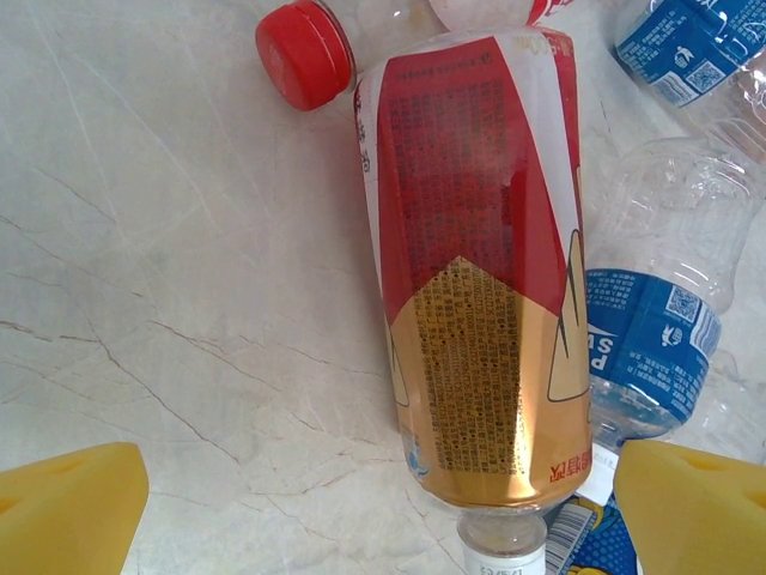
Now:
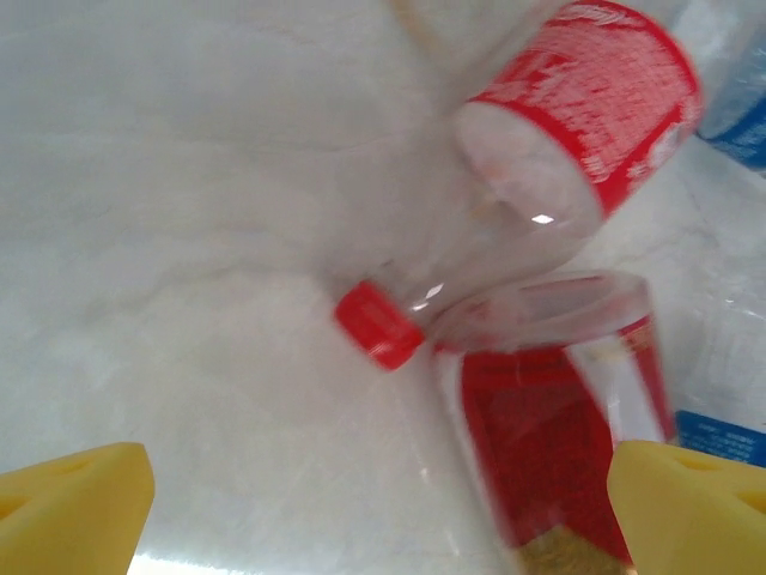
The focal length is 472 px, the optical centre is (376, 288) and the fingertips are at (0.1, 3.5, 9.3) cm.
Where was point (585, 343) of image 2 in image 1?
[512, 33]
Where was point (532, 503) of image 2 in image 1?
[435, 231]
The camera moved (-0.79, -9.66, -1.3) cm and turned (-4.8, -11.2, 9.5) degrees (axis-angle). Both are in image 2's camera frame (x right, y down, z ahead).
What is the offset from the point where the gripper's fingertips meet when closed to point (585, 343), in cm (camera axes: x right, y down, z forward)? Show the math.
Match in image 1: (512, 33)
Lens distortion: small
With the camera's turn undone = (512, 33) rotated by (4.8, 11.2, -9.5) degrees = (575, -72)
Disparity in y = -72 - 343 = -415 px
Pixels from centre = -72 - 288 = -360 px
Depth = (focal length · move down - pixels from centre · move ahead) / disparity = (472 · (-9.66) - (-360) · (-1.3)) / (-415) = (-4559.52 - 468) / (-415) = -5027.52 / (-415) = 12.1 cm
Right of the camera = (x - centre x) · depth / focal length = (585 - 376) · 12.1 / 472 = 5.4 cm
Down from the camera = (y - centre y) · depth / focal length = (343 - 288) · 12.1 / 472 = 1.4 cm
From the fingertips = (right, down, depth) - fingertips = (5.4, 1.4, 12.1) - (0.1, 3.5, 9.3) = (5.3, -2.1, 2.8) cm
Between the fingers? no
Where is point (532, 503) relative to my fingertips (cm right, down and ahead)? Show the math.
Match in image 1: (435, 231)
Lens distortion: small
With the camera's turn undone = (435, 231) rotated by (4.8, 11.2, -9.5) degrees = (519, 170)
Disparity in y = 170 - 503 = -333 px
Pixels from centre = 170 - 288 = -118 px
Depth = (focal length · move down - pixels from centre · move ahead) / disparity = (472 · (-9.66) - (-118) · (-1.3)) / (-333) = (-4559.52 - 153.4) / (-333) = -4712.92 / (-333) = 14.2 cm
Right of the camera = (x - centre x) · depth / focal length = (532 - 376) · 14.2 / 472 = 4.7 cm
Down from the camera = (y - centre y) · depth / focal length = (503 - 288) · 14.2 / 472 = 6.5 cm
From the fingertips = (right, down, depth) - fingertips = (4.7, 6.5, 14.2) - (0.1, 3.5, 9.3) = (4.6, 3.0, 4.9) cm
Between the fingers? no
